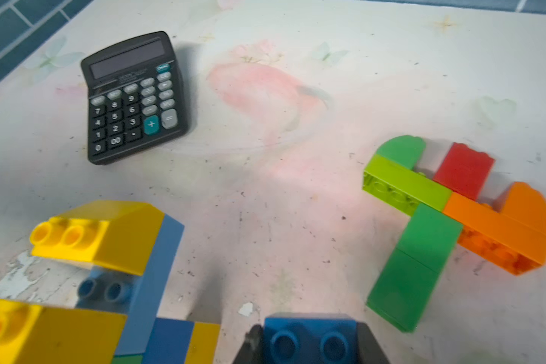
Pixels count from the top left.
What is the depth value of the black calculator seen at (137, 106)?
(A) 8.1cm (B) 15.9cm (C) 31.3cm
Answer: (C)
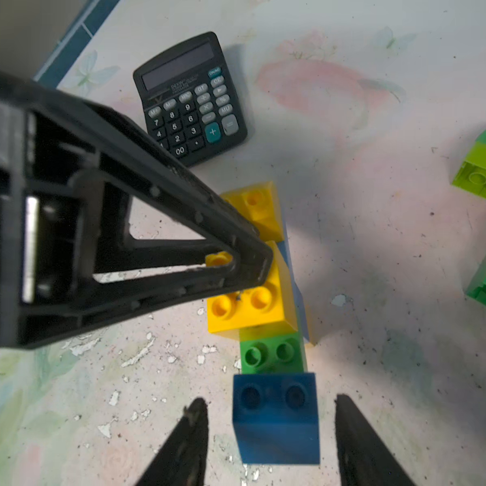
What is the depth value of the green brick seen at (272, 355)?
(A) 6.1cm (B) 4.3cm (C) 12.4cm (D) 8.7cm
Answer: (C)
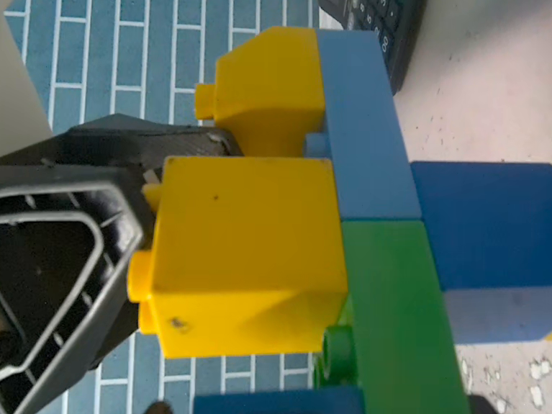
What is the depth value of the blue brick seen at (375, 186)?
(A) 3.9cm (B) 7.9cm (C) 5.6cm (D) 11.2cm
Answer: (D)
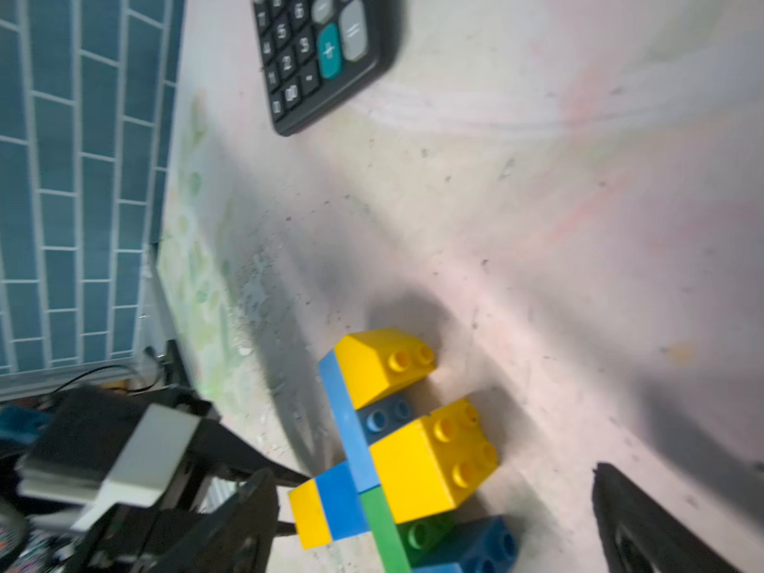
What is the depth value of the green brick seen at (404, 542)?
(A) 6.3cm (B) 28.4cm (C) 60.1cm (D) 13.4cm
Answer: (D)
